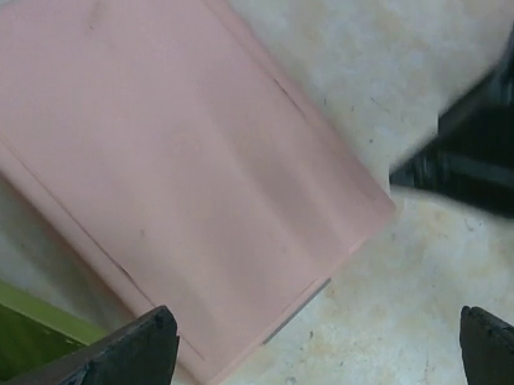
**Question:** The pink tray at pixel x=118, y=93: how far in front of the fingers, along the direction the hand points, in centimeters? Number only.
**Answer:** 19.9

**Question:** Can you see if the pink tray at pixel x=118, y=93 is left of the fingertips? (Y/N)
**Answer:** Y

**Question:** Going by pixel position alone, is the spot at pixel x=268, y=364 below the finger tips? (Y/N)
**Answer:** Y

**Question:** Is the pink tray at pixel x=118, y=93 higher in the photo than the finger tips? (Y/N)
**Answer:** Y

